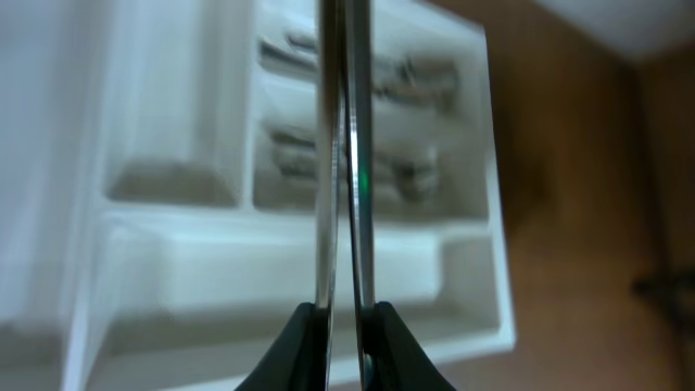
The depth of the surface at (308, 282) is 29 centimetres.
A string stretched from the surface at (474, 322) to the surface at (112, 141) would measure 34 centimetres.
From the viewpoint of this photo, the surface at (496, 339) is 32 centimetres away.
